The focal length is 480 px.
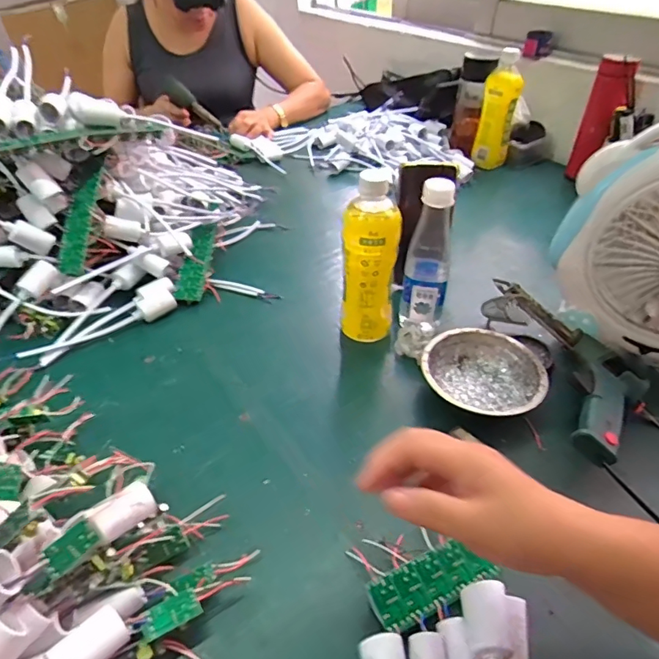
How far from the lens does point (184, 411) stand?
1.749ft

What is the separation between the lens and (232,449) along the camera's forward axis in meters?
0.490

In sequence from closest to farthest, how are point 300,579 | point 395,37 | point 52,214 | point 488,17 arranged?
point 300,579 → point 52,214 → point 488,17 → point 395,37

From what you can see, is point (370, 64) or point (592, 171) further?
point (370, 64)

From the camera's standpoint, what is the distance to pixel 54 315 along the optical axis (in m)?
0.625

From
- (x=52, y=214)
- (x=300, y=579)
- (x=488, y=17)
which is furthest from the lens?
(x=488, y=17)

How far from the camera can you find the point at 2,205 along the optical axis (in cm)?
64.5

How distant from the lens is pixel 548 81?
104.7 cm

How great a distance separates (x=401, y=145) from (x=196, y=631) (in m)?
0.950

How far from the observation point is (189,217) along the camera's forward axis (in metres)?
0.726

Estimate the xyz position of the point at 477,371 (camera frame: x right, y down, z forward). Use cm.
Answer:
(17.4, 5.0, 56.8)

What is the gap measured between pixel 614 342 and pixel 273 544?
0.451 m

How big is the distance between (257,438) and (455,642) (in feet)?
0.839

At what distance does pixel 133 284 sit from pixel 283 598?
46.3cm

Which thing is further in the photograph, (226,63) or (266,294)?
(226,63)

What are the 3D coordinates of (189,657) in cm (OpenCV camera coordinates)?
(-10.2, 23.7, 34.8)

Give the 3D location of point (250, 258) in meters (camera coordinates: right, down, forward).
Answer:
(-0.122, -0.110, 0.747)

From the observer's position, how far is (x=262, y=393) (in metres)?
0.551

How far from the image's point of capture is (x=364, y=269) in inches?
21.47

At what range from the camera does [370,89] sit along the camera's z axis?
1.267 m

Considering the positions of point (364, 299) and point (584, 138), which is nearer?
point (364, 299)

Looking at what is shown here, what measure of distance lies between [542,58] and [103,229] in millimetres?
967

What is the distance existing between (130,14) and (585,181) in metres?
1.179
